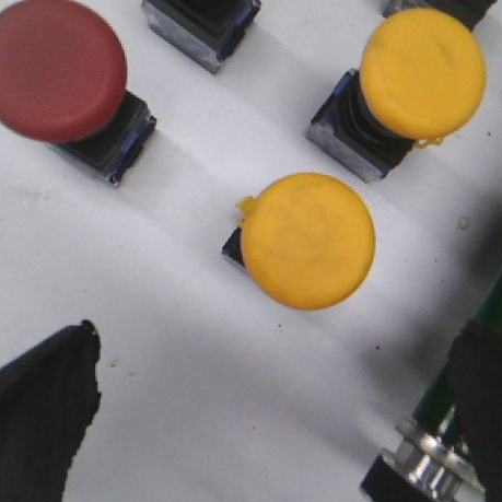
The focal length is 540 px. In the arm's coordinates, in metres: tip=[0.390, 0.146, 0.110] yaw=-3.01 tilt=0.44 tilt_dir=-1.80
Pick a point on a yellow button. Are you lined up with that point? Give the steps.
Yellow button: pixel (308, 240)
Going straight down, the gripper lands at: (230, 333)
Error right in the picture ≈ 0.013 m
Error up in the picture ≈ 0.036 m
Picture right, in the arm's axes = (cos(yaw), sin(yaw)) = (cos(-3.01), sin(-3.01)) = (-0.991, -0.131)
Picture up, in the arm's axes = (-sin(yaw), cos(yaw)) = (0.131, -0.991)
Move = error right * picture right + error up * picture up = 0.013 * (-0.991, -0.131) + 0.036 * (0.131, -0.991) = (-0.008, -0.037) m
Target = tip + move = (0.390, 0.146) + (-0.008, -0.037) = (0.382, 0.109) m
Length of the move = sqrt((-0.008)^2 + (-0.037)^2) = 0.038 m
Lined up (within 0.02 m)? 0.038 >= 0.02, so no
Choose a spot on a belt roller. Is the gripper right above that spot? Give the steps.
Belt roller: pixel (427, 460)
Going straight down, the gripper lands at: (230, 333)
Error right in the picture ≈ 0.051 m
Error up in the picture ≈ -0.027 m
Picture right, in the arm's axes = (cos(yaw), sin(yaw)) = (cos(-3.01), sin(-3.01)) = (-0.991, -0.131)
Picture up, in the arm's axes = (-sin(yaw), cos(yaw)) = (0.131, -0.991)
Move = error right * picture right + error up * picture up = 0.051 * (-0.991, -0.131) + (-0.027) * (0.131, -0.991) = (-0.054, 0.020) m
Target = tip + move = (0.390, 0.146) + (-0.054, 0.020) = (0.336, 0.166) m
Length of the move = sqrt((-0.054)^2 + 0.020^2) = 0.058 m
Lined up (within 0.02 m)? 0.058 >= 0.02, so no
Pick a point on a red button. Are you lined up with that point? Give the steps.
Red button: pixel (50, 68)
Going straight down, the gripper lands at: (230, 333)
Error right in the picture ≈ -0.056 m
Error up in the picture ≈ 0.077 m
Picture right, in the arm's axes = (cos(yaw), sin(yaw)) = (cos(-3.01), sin(-3.01)) = (-0.991, -0.131)
Picture up, in the arm's axes = (-sin(yaw), cos(yaw)) = (0.131, -0.991)
Move = error right * picture right + error up * picture up = -0.056 * (-0.991, -0.131) + 0.077 * (0.131, -0.991) = (0.066, -0.069) m
Target = tip + move = (0.390, 0.146) + (0.066, -0.069) = (0.456, 0.077) m
Length of the move = sqrt(0.066^2 + (-0.069)^2) = 0.095 m
Lined up (within 0.02 m)? 0.095 >= 0.02, so no
